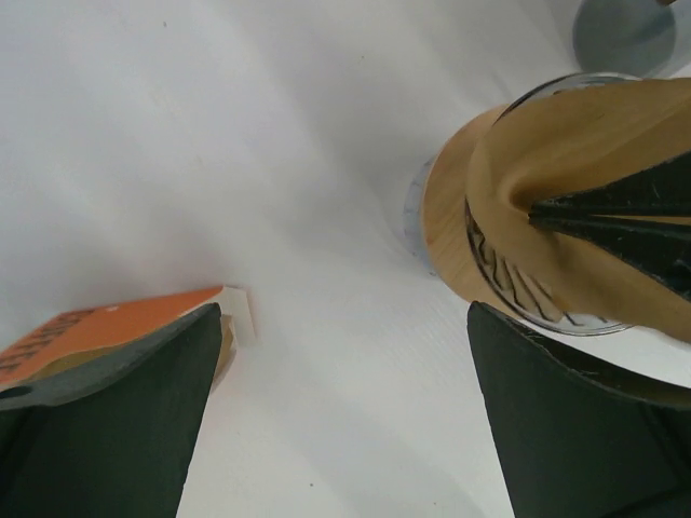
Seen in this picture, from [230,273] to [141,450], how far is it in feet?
0.809

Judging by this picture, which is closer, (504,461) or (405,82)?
(504,461)

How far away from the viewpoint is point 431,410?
0.349 m

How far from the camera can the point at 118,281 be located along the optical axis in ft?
1.078

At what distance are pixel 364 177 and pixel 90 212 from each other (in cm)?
21.4

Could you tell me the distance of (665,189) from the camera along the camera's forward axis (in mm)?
120

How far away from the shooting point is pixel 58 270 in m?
0.326

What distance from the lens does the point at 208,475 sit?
0.346 m

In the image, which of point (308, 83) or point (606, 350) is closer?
point (308, 83)

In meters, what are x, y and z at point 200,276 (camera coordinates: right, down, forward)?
(-0.117, 0.011, 0.331)

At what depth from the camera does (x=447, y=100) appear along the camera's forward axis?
32.6 cm

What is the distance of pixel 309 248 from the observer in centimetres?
33.3

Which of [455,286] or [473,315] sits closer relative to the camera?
[473,315]

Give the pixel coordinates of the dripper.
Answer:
(446, 227)

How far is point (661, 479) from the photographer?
0.061 meters

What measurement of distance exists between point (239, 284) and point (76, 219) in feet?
0.440

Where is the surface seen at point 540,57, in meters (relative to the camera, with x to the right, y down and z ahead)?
(0.149, -0.160, 0.326)

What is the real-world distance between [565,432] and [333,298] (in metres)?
0.260

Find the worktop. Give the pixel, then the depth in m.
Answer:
[216,130], 0.321 m
